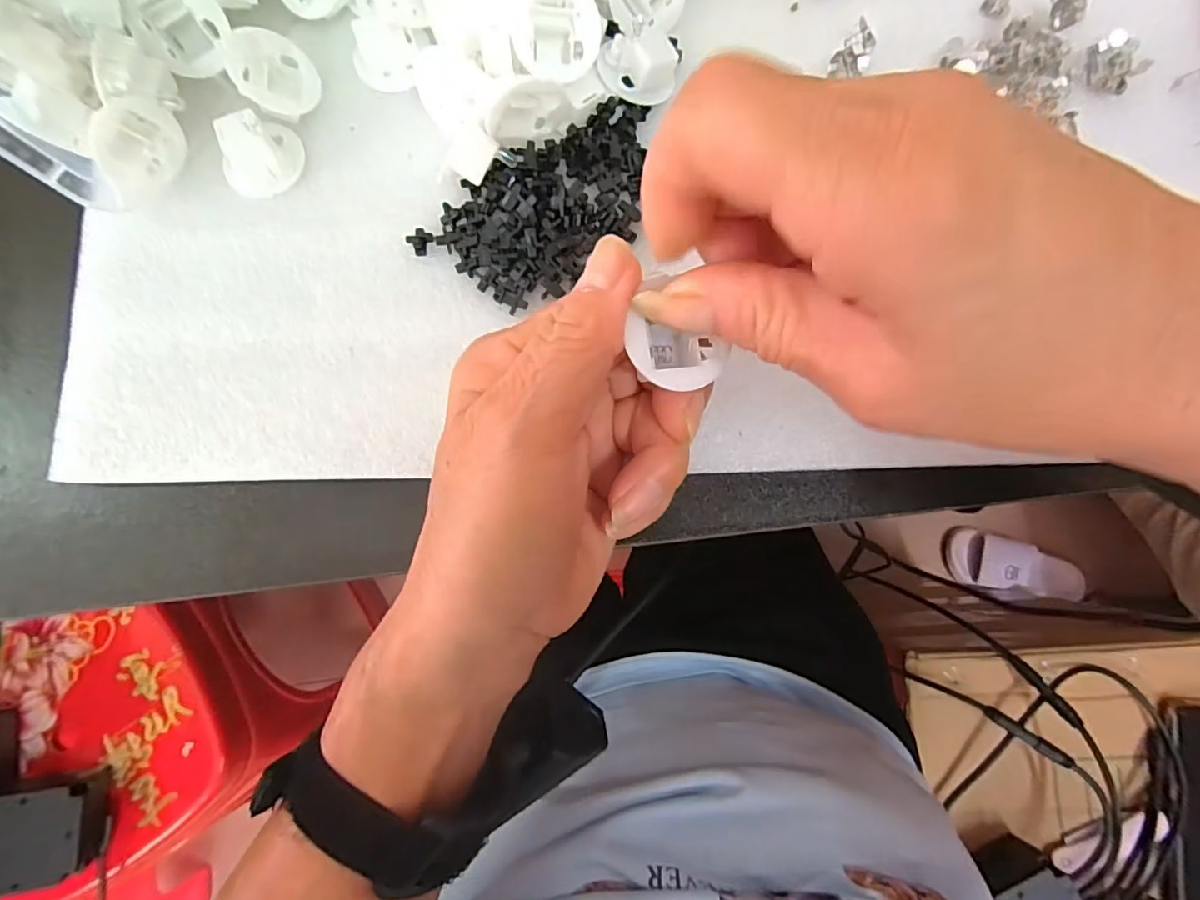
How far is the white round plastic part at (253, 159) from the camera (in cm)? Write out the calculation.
Opposite edges: (221, 153), (305, 153)
True size ≈ 3.4 cm
Apparent size = 305 - 221 = 84 px
Focal length ≈ 550 px
Distance = focal length * true size / apparent size = 550 * 3.4 / 84 = 22.3 cm
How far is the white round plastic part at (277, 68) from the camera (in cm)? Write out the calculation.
Opposite edges: (225, 37), (316, 106)
True size ≈ 4.6 cm
Apparent size = sqrt((316 - 225)^2 + (106 - 37)^2) = 114 px
Distance = focal length * true size / apparent size = 550 * 4.6 / 114 = 22.2 cm
